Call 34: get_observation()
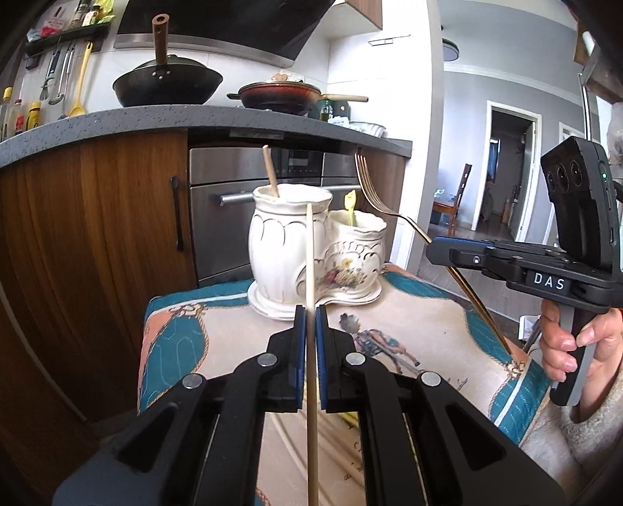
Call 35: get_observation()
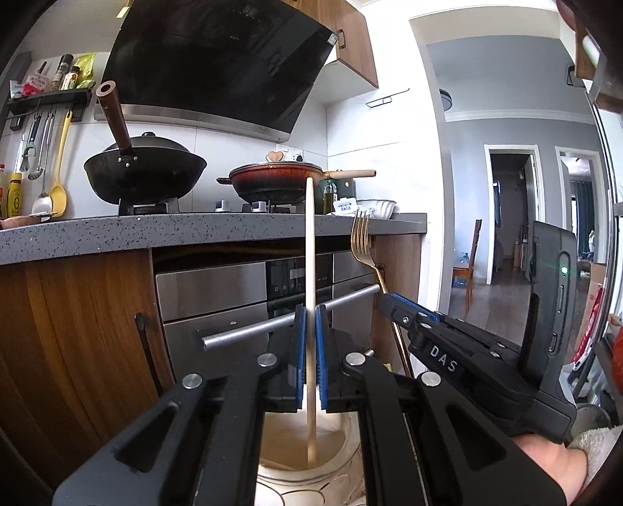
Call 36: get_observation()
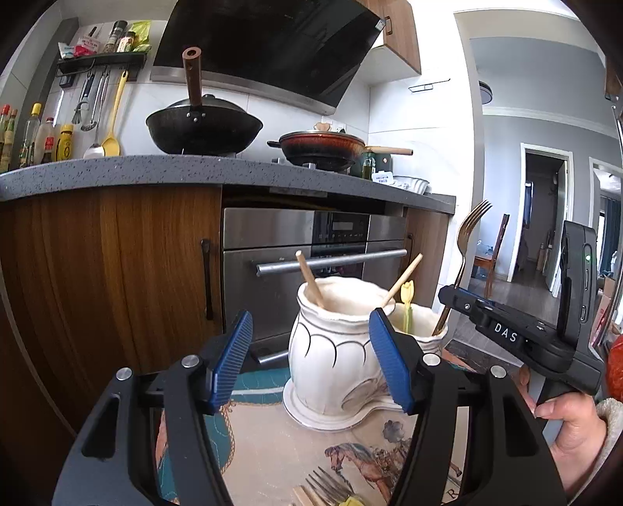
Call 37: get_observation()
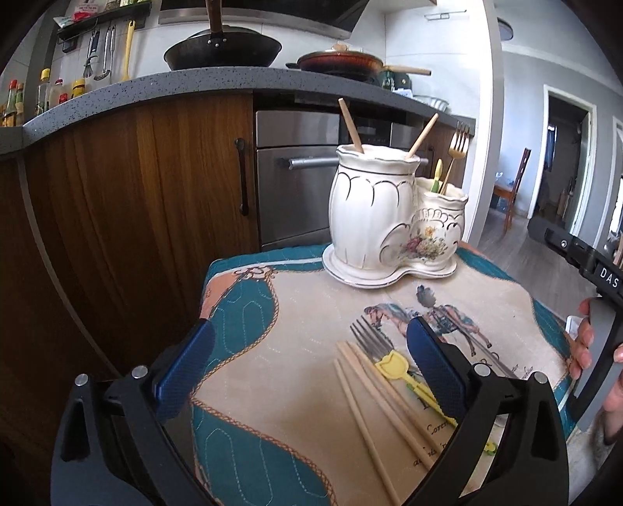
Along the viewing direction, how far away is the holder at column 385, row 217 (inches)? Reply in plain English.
The camera is 8.2 inches from the holder at column 385, row 217.
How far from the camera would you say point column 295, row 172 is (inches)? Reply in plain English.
Roughly 19.2 inches.
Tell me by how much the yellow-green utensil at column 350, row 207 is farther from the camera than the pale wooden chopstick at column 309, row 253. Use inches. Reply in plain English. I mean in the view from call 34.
Around 6.4 inches, I think.
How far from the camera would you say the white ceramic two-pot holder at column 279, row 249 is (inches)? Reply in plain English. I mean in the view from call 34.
It's 9.1 inches away.
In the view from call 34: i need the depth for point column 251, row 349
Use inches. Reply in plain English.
About 9.3 inches from the camera.
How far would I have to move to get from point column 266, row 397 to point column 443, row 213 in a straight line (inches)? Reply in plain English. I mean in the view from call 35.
About 41.9 inches, straight-line.
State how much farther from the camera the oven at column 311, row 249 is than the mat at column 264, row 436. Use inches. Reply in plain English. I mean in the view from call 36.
It's 13.5 inches deeper.
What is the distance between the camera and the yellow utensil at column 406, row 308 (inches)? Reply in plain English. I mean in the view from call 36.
Around 10.3 inches.
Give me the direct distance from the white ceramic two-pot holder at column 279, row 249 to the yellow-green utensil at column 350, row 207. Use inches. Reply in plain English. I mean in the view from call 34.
Estimated: 5.6 inches.
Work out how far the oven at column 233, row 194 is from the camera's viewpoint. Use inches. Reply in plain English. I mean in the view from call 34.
I'd say 18.0 inches.
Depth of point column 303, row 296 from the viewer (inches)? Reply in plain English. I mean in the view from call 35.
About 20.2 inches from the camera.
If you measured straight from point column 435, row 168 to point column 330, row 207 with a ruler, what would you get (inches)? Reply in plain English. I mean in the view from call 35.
Best guess: 20.2 inches.
